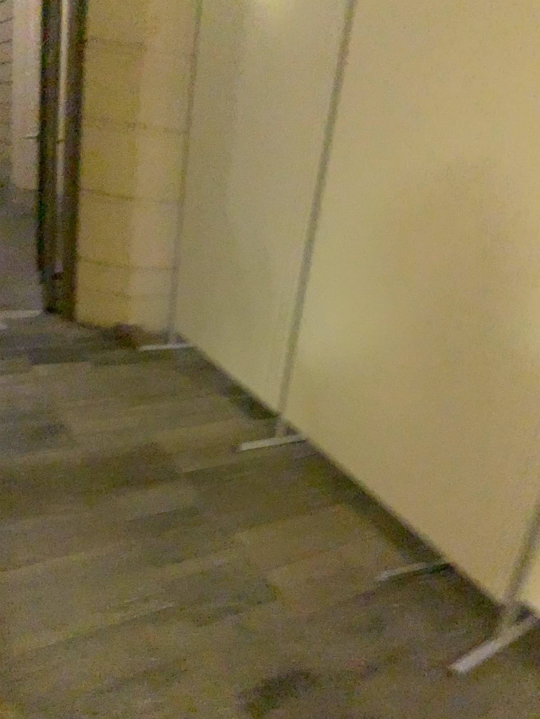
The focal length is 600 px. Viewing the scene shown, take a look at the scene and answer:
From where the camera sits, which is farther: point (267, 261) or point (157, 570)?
point (267, 261)

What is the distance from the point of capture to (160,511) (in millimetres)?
2082

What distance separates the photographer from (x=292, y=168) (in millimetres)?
2467

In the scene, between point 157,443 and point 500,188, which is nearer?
point 500,188

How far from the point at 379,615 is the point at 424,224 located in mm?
1190

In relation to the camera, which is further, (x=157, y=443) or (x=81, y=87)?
(x=81, y=87)

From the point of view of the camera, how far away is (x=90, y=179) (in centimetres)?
353

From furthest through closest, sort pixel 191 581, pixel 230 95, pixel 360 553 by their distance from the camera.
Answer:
pixel 230 95
pixel 360 553
pixel 191 581

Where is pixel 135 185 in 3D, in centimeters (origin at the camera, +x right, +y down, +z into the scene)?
(-79, -98, 352)

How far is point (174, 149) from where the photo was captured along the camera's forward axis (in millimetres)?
3473

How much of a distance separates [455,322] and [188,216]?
1.97 metres

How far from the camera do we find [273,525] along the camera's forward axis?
210 centimetres

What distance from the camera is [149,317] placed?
3848 millimetres

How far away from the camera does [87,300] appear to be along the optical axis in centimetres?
377

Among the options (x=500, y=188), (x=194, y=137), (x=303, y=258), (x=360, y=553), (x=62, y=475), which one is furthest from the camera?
(x=194, y=137)

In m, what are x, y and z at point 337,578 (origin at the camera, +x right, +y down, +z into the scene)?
(0.22, 0.72, 1.89)

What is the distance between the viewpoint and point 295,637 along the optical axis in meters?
1.63

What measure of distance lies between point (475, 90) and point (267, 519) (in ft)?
5.01

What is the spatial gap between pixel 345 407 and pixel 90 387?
1352 mm

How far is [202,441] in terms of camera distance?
2.60 m

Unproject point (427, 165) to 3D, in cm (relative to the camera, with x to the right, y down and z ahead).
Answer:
(49, -57, 184)

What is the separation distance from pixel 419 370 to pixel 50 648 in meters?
1.31

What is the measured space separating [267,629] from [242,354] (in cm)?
149
